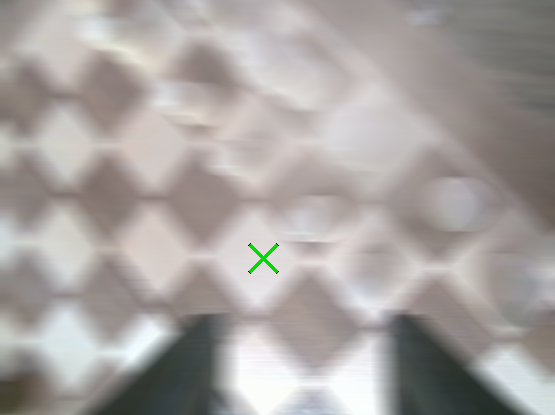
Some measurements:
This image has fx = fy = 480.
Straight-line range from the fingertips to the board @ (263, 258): 3 inches.
